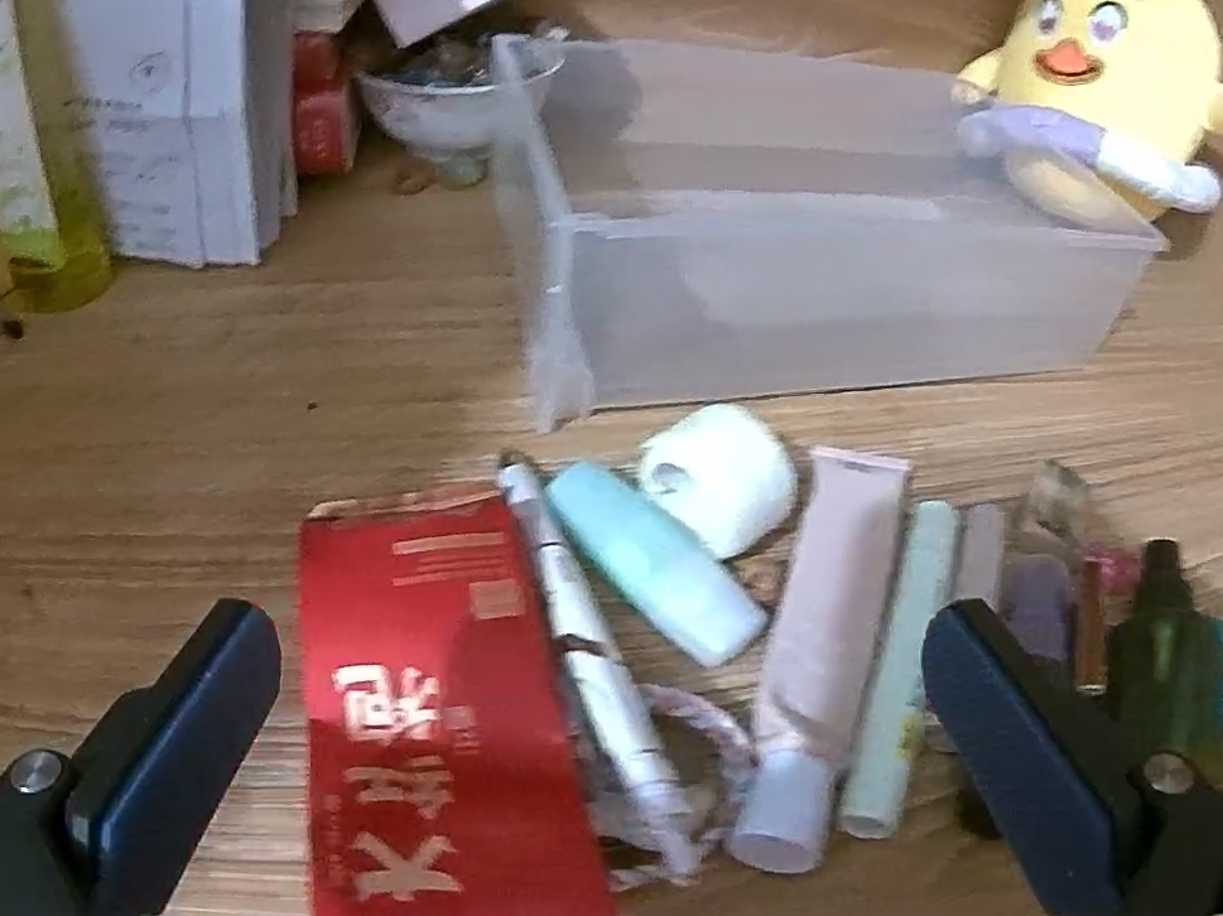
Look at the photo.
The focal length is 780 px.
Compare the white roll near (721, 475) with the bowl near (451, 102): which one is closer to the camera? the white roll
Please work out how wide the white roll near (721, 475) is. 4.0 centimeters
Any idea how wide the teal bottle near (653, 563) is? 2.6 centimeters
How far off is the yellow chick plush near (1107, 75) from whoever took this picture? 33.6 centimeters
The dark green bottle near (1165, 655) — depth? 15.6 centimeters
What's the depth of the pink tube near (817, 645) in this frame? 18.4 centimeters
